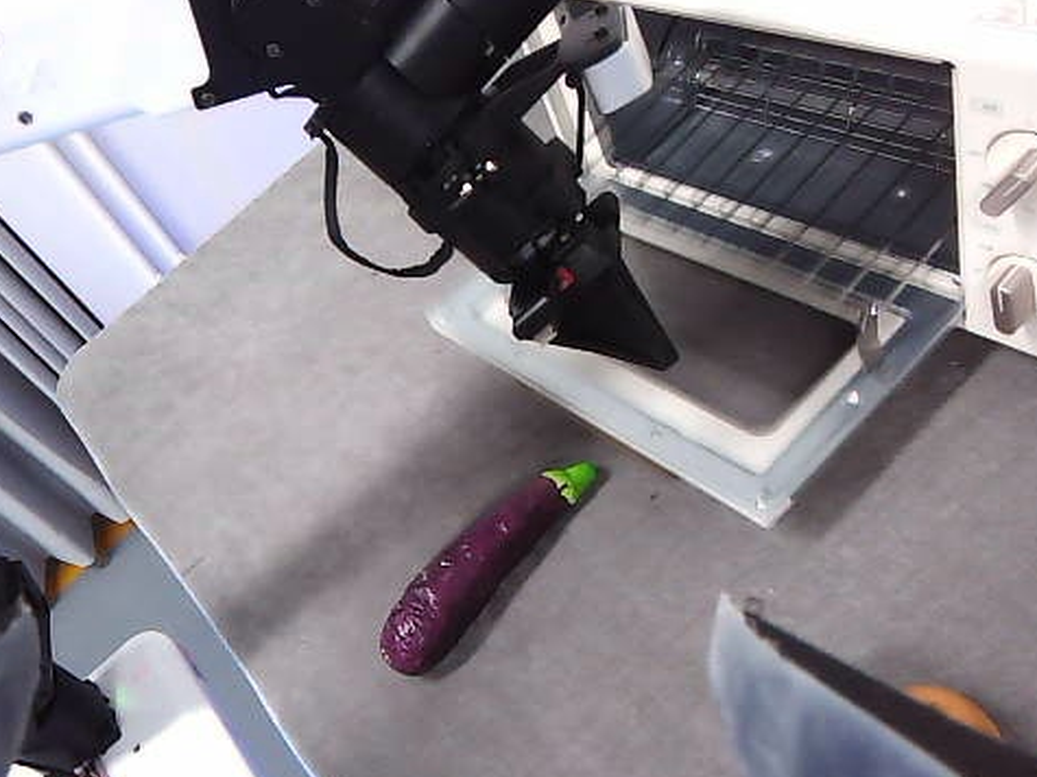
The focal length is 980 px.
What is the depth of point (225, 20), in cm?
37.0
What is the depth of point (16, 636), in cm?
11.8
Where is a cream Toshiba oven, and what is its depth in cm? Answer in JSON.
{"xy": [824, 127], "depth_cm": 64.3}
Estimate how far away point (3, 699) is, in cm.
11.5
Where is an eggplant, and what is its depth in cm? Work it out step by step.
Pixel: (446, 596)
Edges: (388, 664), (557, 470)
Size in the image = sqrt((557 - 388)^2 + (664 - 470)^2) = 257 px
Actual size ≈ 15.4 cm
Distance = focal length * actual size / size in the image = 980 * 15.4 / 257 = 58.7 cm
